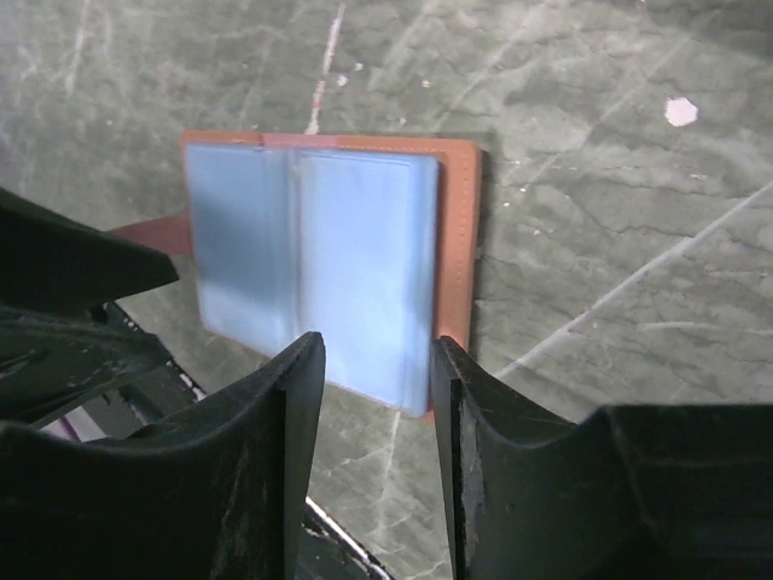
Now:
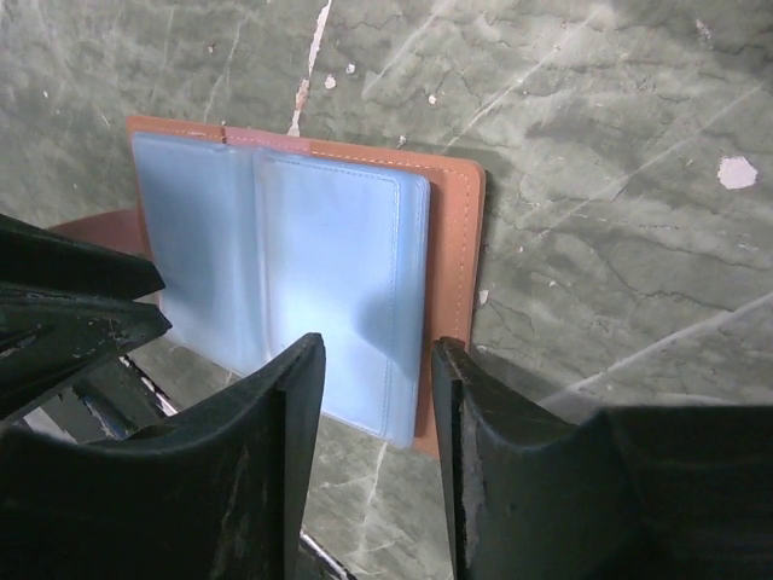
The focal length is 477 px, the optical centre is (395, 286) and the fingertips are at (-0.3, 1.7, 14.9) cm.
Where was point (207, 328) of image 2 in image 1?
[243, 316]
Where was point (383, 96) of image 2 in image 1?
[385, 86]
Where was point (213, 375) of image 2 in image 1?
[244, 363]
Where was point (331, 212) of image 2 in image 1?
[356, 198]
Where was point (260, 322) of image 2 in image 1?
[291, 305]
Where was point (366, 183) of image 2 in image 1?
[387, 169]
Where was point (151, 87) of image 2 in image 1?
[196, 105]
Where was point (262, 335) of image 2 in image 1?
[292, 317]
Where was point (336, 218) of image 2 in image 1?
[360, 203]
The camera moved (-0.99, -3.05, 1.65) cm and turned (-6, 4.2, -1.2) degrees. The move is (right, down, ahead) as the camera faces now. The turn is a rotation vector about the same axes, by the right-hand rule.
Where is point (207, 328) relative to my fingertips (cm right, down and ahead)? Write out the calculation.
In image 1: (243, 316)
Lens distortion: small
Without the rotation = (243, 316) rotated by (6, -4.2, 1.2) degrees = (204, 262)
Shift in y = 262 - 328 = -66 px
Pixels from centre = 262 - 286 = -24 px
Depth = (focal length · move down - pixels from centre · move ahead) / shift = (477 · (-3.05) - (-24) · 1.65) / (-66) = (-1454.85 - (-39.6)) / (-66) = -1415.25 / (-66) = 21.4 cm
Right of the camera = (x - centre x) · depth / focal length = (207 - 395) · 21.4 / 477 = -8.4 cm
Down from the camera = (y - centre y) · depth / focal length = (328 - 286) · 21.4 / 477 = 1.9 cm
From the fingertips = (right, down, depth) - fingertips = (-8.4, 1.9, 21.4) - (-0.3, 1.7, 14.9) = (-8.1, 0.2, 6.5) cm
Between the fingers? no
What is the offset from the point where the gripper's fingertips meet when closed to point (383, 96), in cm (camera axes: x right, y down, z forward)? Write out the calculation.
In image 1: (385, 86)
Lens distortion: small
Without the rotation = (385, 86) rotated by (6, -4.2, 1.2) degrees = (353, 23)
Shift in y = 23 - 96 = -73 px
Pixels from centre = 23 - 286 = -263 px
Depth = (focal length · move down - pixels from centre · move ahead) / shift = (477 · (-3.05) - (-263) · 1.65) / (-73) = (-1454.85 - (-433.95)) / (-73) = -1020.9 / (-73) = 14.0 cm
Right of the camera = (x - centre x) · depth / focal length = (383 - 395) · 14.0 / 477 = -0.4 cm
Down from the camera = (y - centre y) · depth / focal length = (96 - 286) · 14.0 / 477 = -5.6 cm
From the fingertips = (right, down, depth) - fingertips = (-0.4, -5.6, 14.0) - (-0.3, 1.7, 14.9) = (-0.1, -7.3, -0.9) cm
Between the fingers? no
